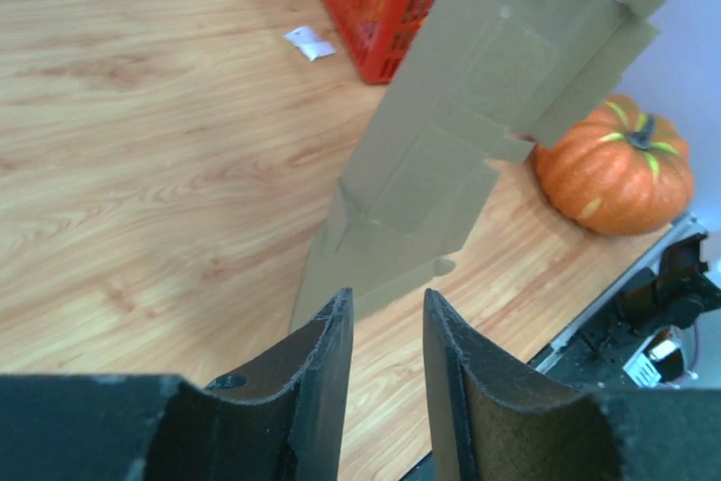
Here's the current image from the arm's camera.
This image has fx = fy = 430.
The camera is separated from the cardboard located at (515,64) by 18cm.
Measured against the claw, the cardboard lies right.
